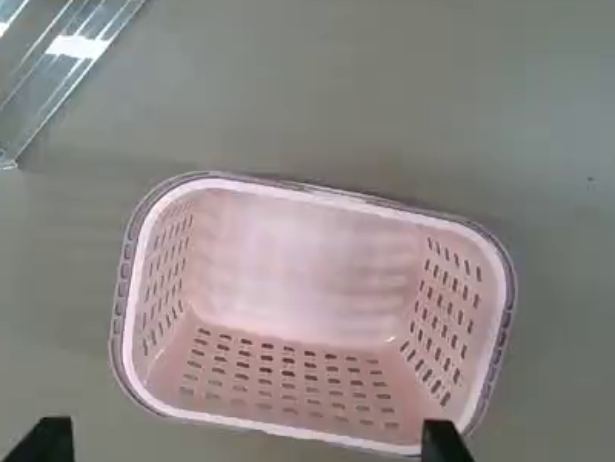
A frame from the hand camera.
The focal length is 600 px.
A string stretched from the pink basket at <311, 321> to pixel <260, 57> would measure 27 cm.
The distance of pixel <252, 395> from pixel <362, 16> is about 37 cm.
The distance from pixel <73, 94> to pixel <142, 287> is 24 cm.
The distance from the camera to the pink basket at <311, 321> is 63 cm.
